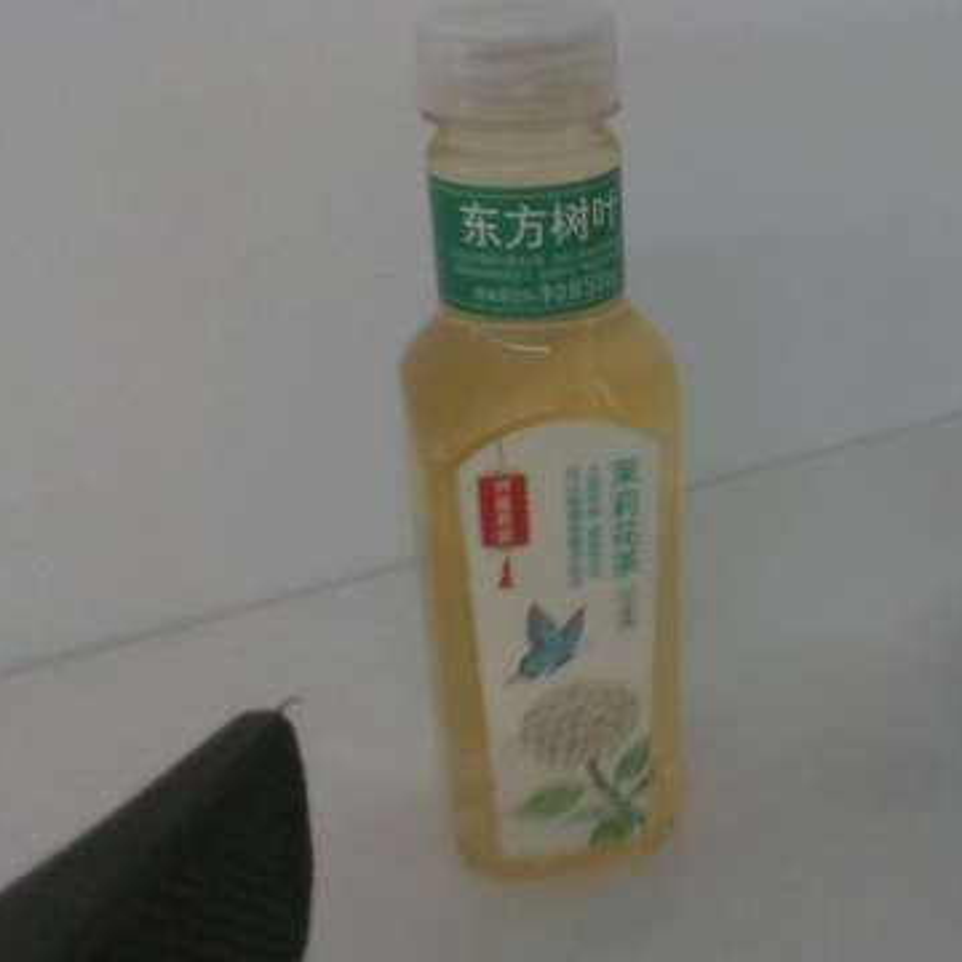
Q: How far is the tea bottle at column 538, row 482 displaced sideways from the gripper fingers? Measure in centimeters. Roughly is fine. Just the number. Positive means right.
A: -2
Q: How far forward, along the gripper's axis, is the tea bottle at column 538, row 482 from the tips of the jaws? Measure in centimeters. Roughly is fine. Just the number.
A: 13
